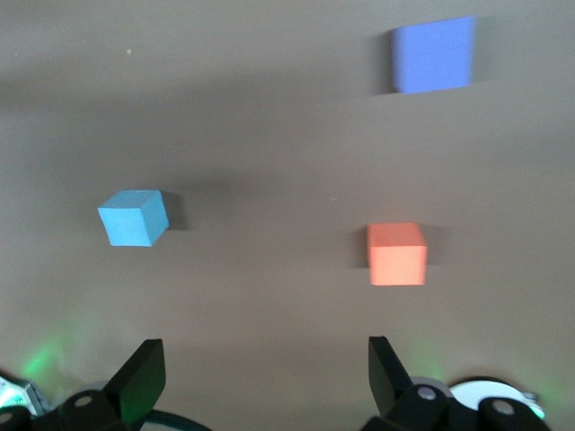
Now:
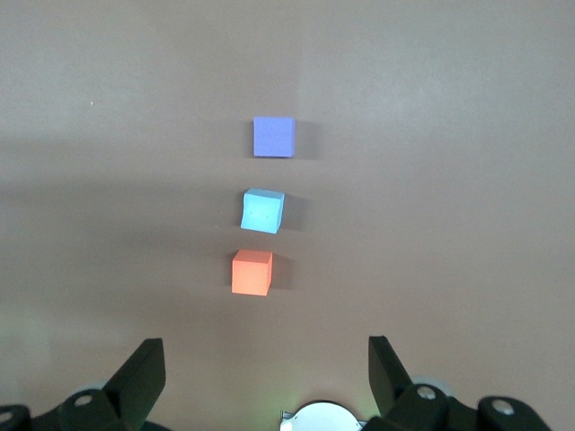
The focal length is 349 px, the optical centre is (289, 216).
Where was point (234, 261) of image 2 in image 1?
[373, 248]
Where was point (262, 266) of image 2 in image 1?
[413, 249]
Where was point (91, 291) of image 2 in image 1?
[183, 291]
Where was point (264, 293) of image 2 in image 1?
[418, 281]
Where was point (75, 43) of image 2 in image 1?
out of view
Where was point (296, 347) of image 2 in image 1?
[447, 328]
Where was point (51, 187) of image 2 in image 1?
[106, 178]
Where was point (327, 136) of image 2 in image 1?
[510, 37]
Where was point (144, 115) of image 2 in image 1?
[208, 55]
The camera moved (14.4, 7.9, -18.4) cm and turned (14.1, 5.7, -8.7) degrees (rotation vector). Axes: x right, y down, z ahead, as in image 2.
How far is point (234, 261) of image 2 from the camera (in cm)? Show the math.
Same point in image 1: (373, 248)
Lens distortion: small
Without the rotation = (373, 248) rotated by (-14.1, -5.7, 8.7) degrees = (328, 347)
Parallax in x = 328 - 234 = 94 px
Pixels from centre = 328 - 289 = 39 px
Depth = (focal length × move right - pixels from centre × move ahead) / parallax = (349 × 14.4 - 39 × (-18.4)) / 94 = (5025.6 - (-717.6)) / 94 = 5743.2 / 94 = 61.1 cm
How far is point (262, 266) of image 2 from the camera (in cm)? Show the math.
Same point in image 1: (413, 249)
Lens distortion: small
Without the rotation = (413, 249) rotated by (-14.1, -5.7, 8.7) degrees = (368, 354)
Parallax in x = 368 - 262 = 106 px
Pixels from centre = 368 - 289 = 79 px
Depth = (focal length × move right - pixels from centre × move ahead) / parallax = (349 × 14.4 - 79 × (-18.4)) / 106 = (5025.6 - (-1453.6)) / 106 = 6479.2 / 106 = 61.1 cm
